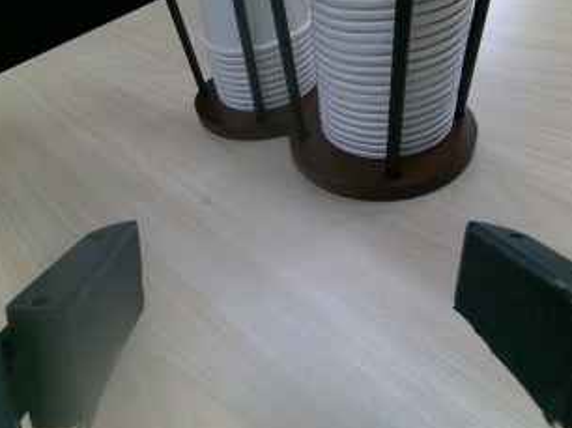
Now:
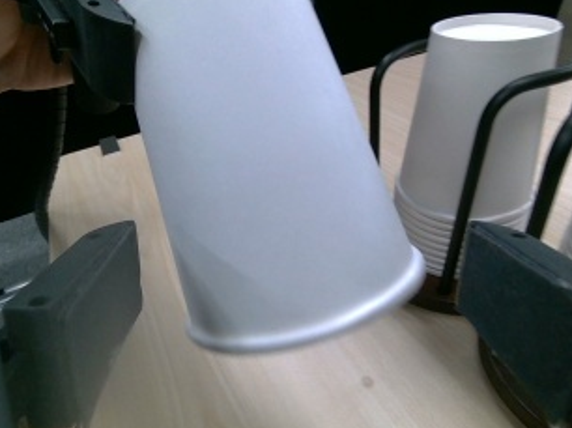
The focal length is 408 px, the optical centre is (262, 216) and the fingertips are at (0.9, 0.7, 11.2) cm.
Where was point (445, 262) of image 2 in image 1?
[252, 96]
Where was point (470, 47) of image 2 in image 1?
out of view
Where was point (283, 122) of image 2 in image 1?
out of view
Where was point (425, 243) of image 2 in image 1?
[229, 82]
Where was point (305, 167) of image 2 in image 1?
out of view
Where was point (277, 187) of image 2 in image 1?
out of view
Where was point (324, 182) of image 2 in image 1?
out of view
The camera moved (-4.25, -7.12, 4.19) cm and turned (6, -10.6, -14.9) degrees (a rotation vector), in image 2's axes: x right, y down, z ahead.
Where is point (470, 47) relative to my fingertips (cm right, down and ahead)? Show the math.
In image 1: out of view, so can't triangulate
Depth by eye ~ 17.4 cm
Right of the camera = (x - centre x) * depth / focal length = (470 - 262) * 17.4 / 408 = 8.9 cm
Down from the camera = (y - centre y) * depth / focal length = (47 - 216) * 17.4 / 408 = -7.2 cm
Offset = (right, down, depth) - fingertips = (8.9, -7.2, 17.4) - (0.9, 0.7, 11.2) = (8.0, -7.9, 6.2) cm
Between the fingers? no
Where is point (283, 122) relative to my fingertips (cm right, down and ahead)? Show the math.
In image 1: out of view, so can't triangulate
Depth by eye ~ 10.5 cm
Right of the camera = (x - centre x) * depth / focal length = (283 - 262) * 10.5 / 408 = 0.5 cm
Down from the camera = (y - centre y) * depth / focal length = (122 - 216) * 10.5 / 408 = -2.4 cm
Offset = (right, down, depth) - fingertips = (0.5, -2.4, 10.5) - (0.9, 0.7, 11.2) = (-0.4, -3.1, -0.7) cm
Between the fingers? no
